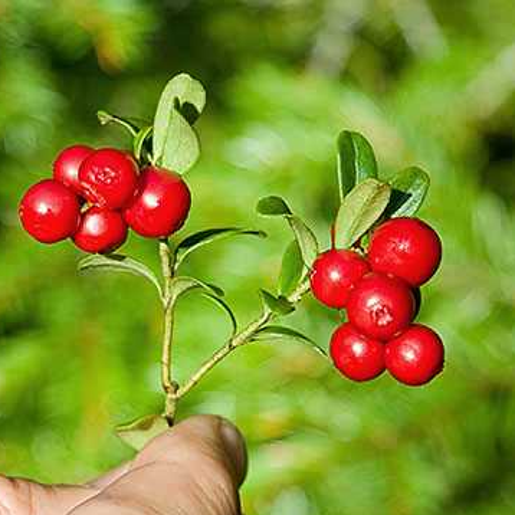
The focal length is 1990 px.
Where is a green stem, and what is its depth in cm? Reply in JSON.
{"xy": [167, 330], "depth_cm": 27.5}
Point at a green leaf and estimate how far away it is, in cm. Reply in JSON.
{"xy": [177, 124], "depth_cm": 26.8}
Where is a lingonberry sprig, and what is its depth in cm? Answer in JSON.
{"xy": [333, 275], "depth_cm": 26.7}
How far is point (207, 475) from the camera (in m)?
0.31
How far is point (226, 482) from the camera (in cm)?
31.5
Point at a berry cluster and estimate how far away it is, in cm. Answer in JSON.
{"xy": [104, 200], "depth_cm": 26.7}
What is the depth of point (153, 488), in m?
0.30
